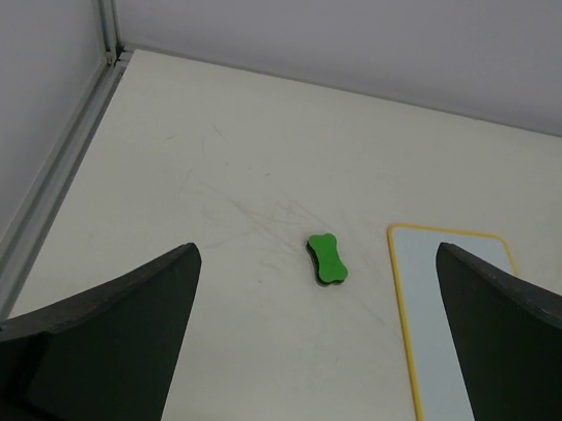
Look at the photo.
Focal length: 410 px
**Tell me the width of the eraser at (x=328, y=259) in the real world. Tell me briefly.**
3.7 centimeters or so.

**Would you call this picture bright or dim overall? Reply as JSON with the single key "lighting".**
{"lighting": "dim"}

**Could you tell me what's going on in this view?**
Two dark gripper fingers reach in from the lower corners over a pale, mostly empty tabletop. A small green bone-shaped item with a dark underside lies near the middle, and a white board with a yellowish frame is on the right. Plain greyish surfaces rise behind the table and on the left.

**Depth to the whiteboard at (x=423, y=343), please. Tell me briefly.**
The depth is 52.4 centimeters.

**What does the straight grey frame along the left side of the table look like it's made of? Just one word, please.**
Metal

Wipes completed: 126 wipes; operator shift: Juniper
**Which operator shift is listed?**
The operator shift listed is Juniper.

